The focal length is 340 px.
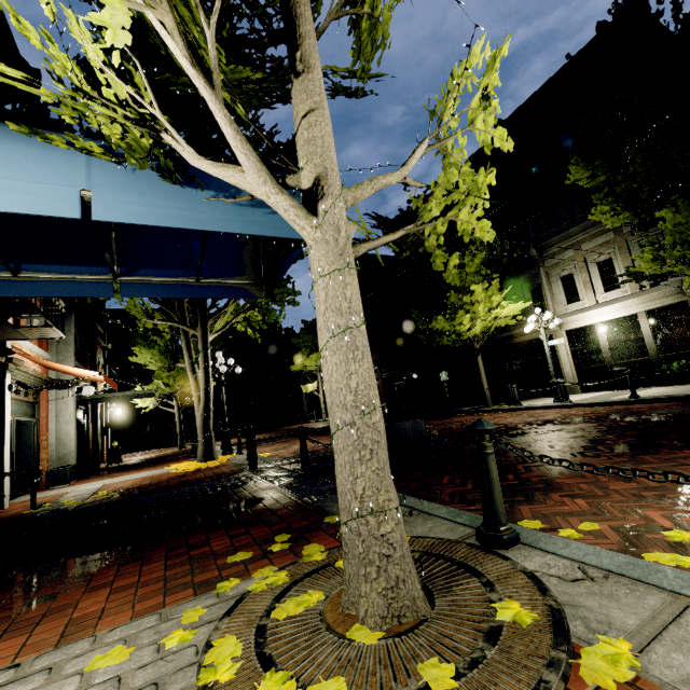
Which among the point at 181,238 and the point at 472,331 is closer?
the point at 181,238

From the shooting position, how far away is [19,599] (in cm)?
282

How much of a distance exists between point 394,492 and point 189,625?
1448mm

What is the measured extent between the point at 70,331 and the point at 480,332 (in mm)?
16713

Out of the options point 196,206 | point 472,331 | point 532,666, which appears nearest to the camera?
point 532,666

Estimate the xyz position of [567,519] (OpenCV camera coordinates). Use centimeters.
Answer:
(197, 154, 305)

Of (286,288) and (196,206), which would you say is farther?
(286,288)

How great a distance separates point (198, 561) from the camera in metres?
3.06

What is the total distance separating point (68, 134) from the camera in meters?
2.78

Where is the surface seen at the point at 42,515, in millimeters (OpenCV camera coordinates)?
(-5345, 3020, 6098)

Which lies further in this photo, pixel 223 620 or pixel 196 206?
pixel 196 206

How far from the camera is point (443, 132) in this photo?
121 inches

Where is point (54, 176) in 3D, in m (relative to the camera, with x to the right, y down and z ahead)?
(-2.39, -1.39, 2.84)

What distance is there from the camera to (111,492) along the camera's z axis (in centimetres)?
783

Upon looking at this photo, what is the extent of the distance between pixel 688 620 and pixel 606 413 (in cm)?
956

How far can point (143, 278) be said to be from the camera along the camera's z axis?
4.72 m

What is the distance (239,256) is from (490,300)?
1247cm

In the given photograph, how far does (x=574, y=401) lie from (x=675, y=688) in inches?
528

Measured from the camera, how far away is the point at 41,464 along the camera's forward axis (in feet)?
35.6

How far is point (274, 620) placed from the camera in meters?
1.94

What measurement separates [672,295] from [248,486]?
15819 mm

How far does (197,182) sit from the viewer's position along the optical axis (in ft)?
11.1

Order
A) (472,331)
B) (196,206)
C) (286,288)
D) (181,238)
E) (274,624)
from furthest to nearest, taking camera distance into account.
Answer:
1. (472,331)
2. (286,288)
3. (181,238)
4. (196,206)
5. (274,624)
